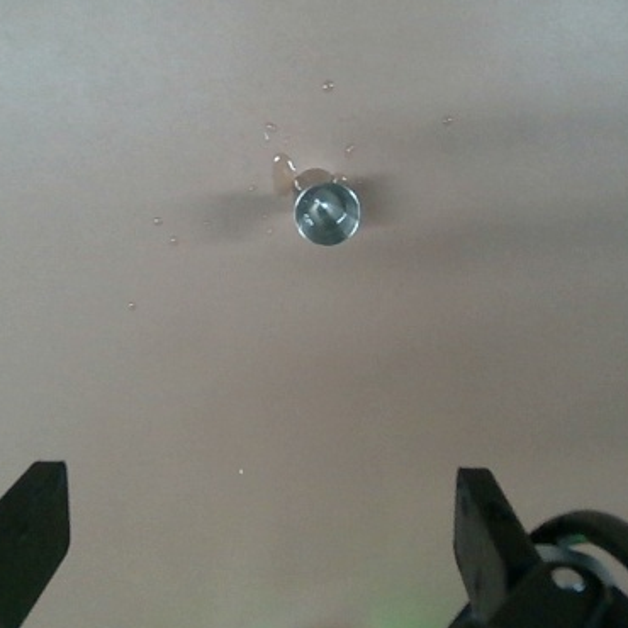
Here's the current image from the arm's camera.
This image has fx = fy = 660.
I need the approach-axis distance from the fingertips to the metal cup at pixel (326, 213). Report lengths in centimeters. Measured along the approach axis, the fingertips are short of the metal cup at pixel (326, 213) by 32.5 centimeters.
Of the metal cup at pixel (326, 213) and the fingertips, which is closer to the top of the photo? The metal cup at pixel (326, 213) is nearer the top of the photo than the fingertips.
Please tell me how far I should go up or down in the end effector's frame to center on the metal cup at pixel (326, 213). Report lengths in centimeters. In gripper coordinates, the vertical correction needed to align with the metal cup at pixel (326, 213) is 6.2 centimeters up.
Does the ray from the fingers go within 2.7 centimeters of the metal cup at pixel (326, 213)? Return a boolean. false
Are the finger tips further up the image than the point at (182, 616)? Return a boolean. True.
